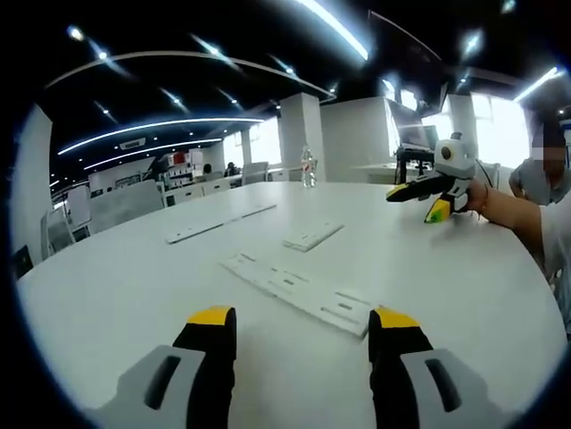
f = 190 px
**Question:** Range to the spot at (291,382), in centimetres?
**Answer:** 7.9

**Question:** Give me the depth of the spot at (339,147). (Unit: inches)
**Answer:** 185.1

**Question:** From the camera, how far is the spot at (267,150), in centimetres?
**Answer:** 544.6

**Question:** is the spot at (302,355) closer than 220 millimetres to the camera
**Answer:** yep

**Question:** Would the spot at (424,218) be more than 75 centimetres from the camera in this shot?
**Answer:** nope

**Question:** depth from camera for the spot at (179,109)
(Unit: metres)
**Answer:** 3.232

